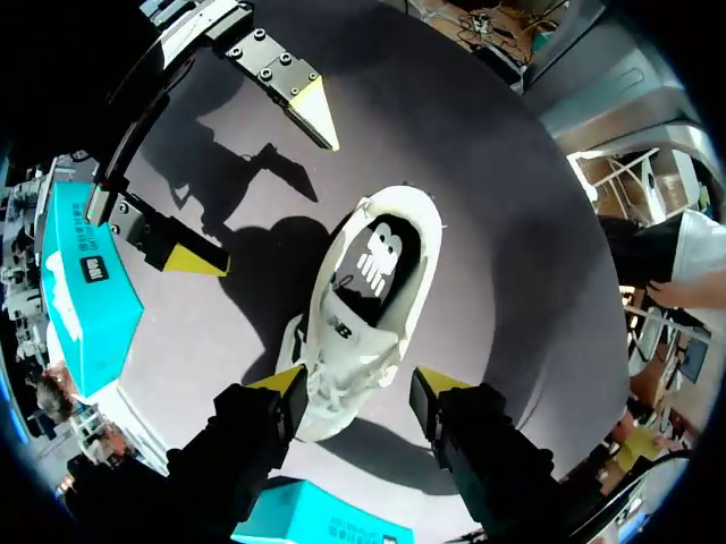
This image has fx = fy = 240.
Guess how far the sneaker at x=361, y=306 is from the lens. roughly 0.216 m
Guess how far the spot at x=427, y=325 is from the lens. roughly 0.256 m
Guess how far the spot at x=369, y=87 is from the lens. roughly 0.220 m
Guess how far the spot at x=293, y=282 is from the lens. roughly 0.257 m
